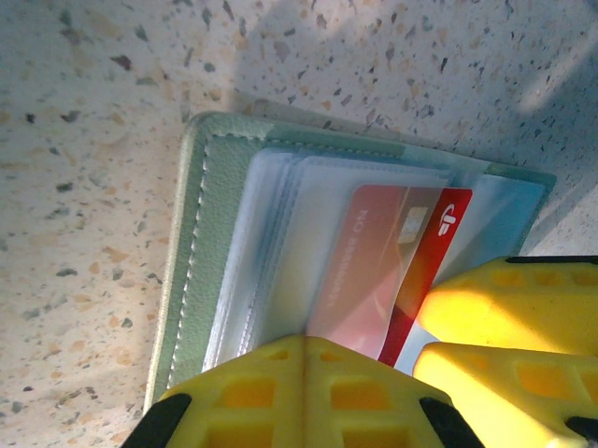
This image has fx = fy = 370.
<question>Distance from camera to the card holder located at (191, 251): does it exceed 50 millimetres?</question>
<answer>yes</answer>
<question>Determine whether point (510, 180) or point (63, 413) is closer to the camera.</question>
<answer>point (63, 413)</answer>
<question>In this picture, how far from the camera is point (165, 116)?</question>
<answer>61 millimetres</answer>
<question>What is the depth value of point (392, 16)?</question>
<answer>77 millimetres</answer>
